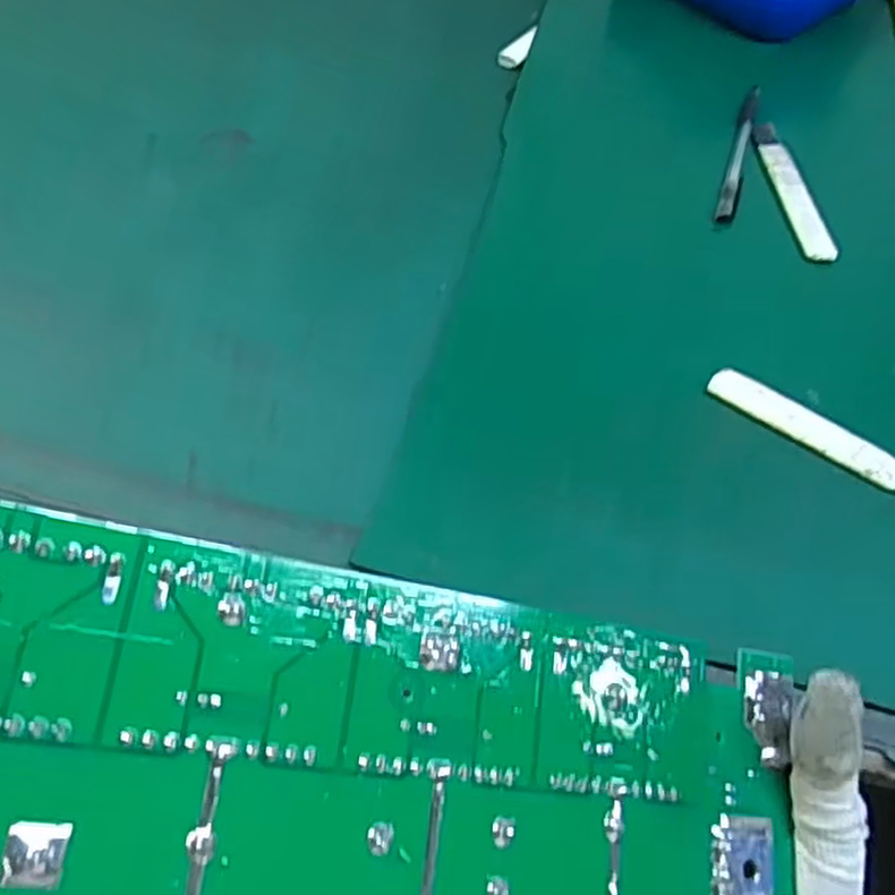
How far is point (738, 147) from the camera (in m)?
0.595
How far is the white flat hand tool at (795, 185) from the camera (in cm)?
57.9
